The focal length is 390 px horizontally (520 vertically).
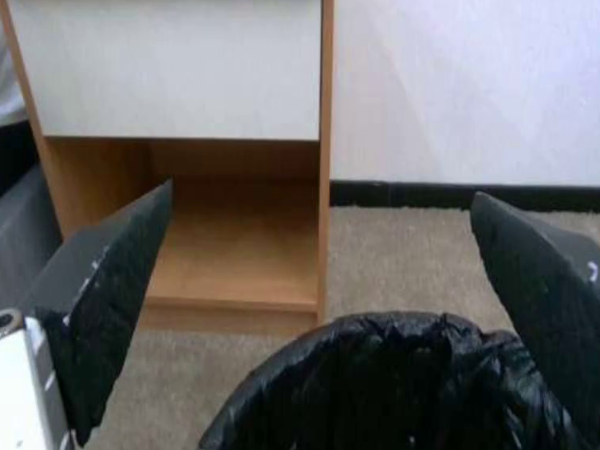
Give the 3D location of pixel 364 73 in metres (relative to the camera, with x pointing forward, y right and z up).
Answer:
(0.763, 0.126, 0.225)

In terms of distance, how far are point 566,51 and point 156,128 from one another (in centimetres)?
74.3

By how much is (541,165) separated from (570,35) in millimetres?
212

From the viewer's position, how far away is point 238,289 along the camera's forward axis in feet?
2.057

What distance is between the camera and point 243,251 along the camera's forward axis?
68.3 centimetres

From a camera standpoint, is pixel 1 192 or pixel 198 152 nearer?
pixel 1 192

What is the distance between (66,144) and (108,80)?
0.477 feet

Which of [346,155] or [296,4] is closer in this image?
[296,4]

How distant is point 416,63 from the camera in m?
0.752

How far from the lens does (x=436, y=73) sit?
2.492ft

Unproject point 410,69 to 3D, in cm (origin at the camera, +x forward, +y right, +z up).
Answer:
(75.7, 21.5, 22.8)

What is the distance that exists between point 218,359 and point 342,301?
232 millimetres

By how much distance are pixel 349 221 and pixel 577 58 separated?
0.493m

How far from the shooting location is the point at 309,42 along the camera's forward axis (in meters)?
0.418

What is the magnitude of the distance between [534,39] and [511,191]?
0.840ft

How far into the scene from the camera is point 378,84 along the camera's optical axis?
774mm

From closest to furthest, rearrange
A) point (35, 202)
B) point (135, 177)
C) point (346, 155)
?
point (35, 202) → point (135, 177) → point (346, 155)

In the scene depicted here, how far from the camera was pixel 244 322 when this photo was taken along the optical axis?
0.650 metres

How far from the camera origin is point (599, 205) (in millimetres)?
885

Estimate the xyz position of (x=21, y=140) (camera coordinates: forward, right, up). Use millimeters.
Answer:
(594, -438, 100)

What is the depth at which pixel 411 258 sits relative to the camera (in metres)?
0.790

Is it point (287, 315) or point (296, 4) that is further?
point (287, 315)

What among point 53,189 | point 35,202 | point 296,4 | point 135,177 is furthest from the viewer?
point 135,177
